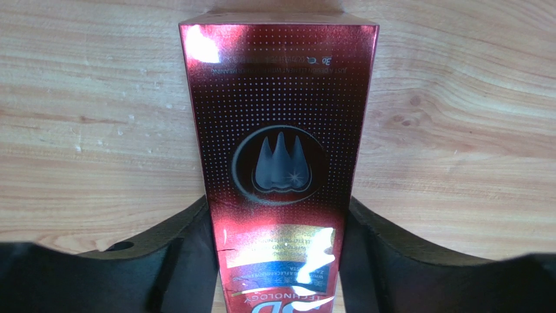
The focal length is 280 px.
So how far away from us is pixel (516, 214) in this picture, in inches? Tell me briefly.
In this image, the depth of pixel (516, 214) is roughly 6.9 inches.
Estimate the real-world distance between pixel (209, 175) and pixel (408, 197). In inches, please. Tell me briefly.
The direct distance between pixel (209, 175) and pixel (408, 197) works out to 4.7 inches.
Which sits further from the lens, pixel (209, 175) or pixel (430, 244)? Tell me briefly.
Depth comparison of pixel (430, 244) and pixel (209, 175): the farther is pixel (209, 175).
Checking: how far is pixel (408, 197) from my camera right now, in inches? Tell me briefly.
Pixel (408, 197) is at a depth of 6.4 inches.
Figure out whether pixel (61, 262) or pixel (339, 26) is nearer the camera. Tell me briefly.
Checking pixel (339, 26) against pixel (61, 262), the one with less depth is pixel (61, 262).
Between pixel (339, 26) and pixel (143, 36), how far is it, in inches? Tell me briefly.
As the crow flies, pixel (143, 36) to pixel (339, 26) is 3.2 inches.
